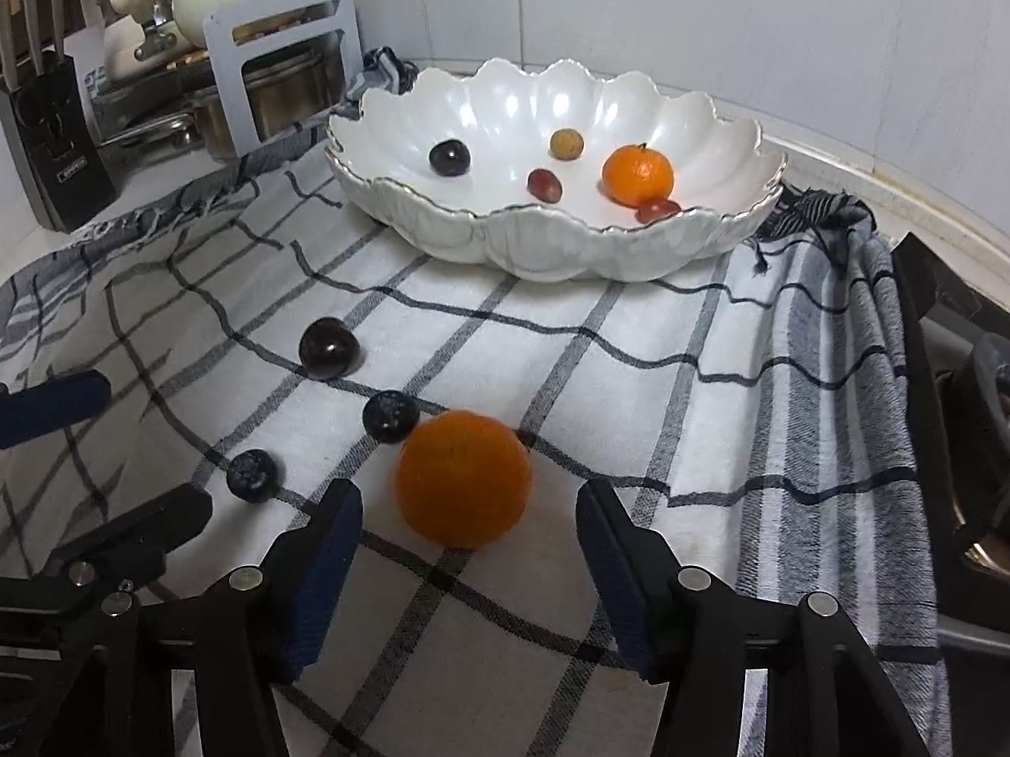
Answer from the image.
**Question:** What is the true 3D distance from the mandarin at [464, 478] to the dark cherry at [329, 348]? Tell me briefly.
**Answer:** I get 3.7in.

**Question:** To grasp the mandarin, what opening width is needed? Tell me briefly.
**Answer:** Something like 1.7in.

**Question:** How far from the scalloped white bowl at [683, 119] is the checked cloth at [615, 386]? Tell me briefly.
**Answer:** approx 9.9in

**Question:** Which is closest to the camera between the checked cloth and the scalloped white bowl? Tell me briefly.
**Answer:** The checked cloth, I think.

